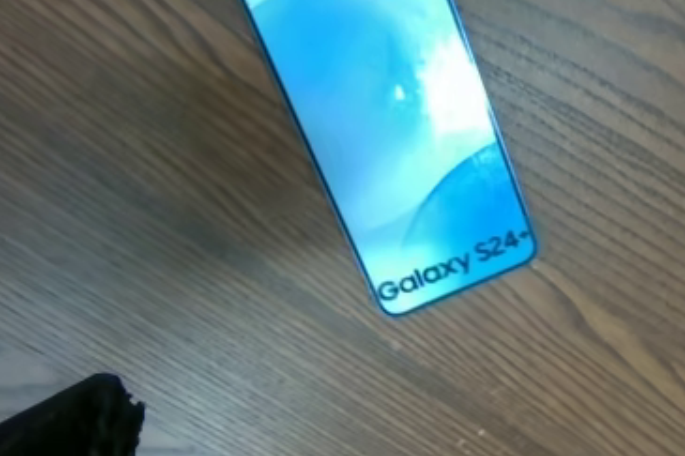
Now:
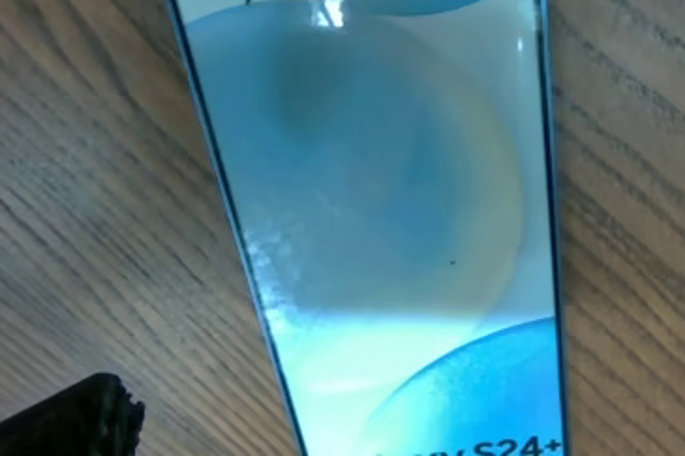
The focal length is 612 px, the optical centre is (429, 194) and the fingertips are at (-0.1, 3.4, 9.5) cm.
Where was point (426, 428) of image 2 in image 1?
[440, 240]
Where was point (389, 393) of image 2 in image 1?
[411, 219]
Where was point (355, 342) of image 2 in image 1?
[383, 186]
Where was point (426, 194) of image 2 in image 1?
[401, 77]
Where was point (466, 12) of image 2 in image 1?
out of view
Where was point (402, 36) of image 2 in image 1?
out of view
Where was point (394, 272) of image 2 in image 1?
[395, 132]
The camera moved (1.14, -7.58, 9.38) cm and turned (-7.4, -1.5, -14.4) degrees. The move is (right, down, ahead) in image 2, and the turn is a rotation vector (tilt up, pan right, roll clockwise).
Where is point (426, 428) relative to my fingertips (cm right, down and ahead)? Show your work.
Match in image 1: (440, 240)
Lens distortion: small
Without the rotation = (440, 240) rotated by (7.4, 1.5, 14.4) degrees = (454, 165)
Disparity in y = 165 - 428 = -263 px
Pixels from centre = 165 - 194 = -29 px
Depth = (focal length × move down - pixels from centre × move ahead) / disparity = (612 × (-7.58) - (-29) × 9.38) / (-263) = (-4638.96 - (-272.02)) / (-263) = -4366.94 / (-263) = 16.6 cm
Right of the camera = (x - centre x) × depth / focal length = (426 - 429) × 16.6 / 612 = -0.1 cm
Down from the camera = (y - centre y) × depth / focal length = (428 - 194) × 16.6 / 612 = 6.3 cm
Offset = (right, down, depth) - fingertips = (-0.1, 6.3, 16.6) - (-0.1, 3.4, 9.5) = (0.0, 2.9, 7.1) cm
If I closed now, would that point be between the fingertips? no
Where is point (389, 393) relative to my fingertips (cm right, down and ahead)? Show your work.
Match in image 1: (411, 219)
Lens distortion: small
Without the rotation = (411, 219) rotated by (7.4, 1.5, 14.4) degrees = (431, 137)
Disparity in y = 137 - 393 = -256 px
Pixels from centre = 137 - 194 = -57 px
Depth = (focal length × move down - pixels from centre × move ahead) / disparity = (612 × (-7.58) - (-57) × 9.38) / (-256) = (-4638.96 - (-534.66)) / (-256) = -4104.3 / (-256) = 16.0 cm
Right of the camera = (x - centre x) × depth / focal length = (389 - 429) × 16.0 / 612 = -1.0 cm
Down from the camera = (y - centre y) × depth / focal length = (393 - 194) × 16.0 / 612 = 5.2 cm
Offset = (right, down, depth) - fingertips = (-1.0, 5.2, 16.0) - (-0.1, 3.4, 9.5) = (-0.9, 1.8, 6.5) cm
If I closed now, would that point be between the fingertips? no
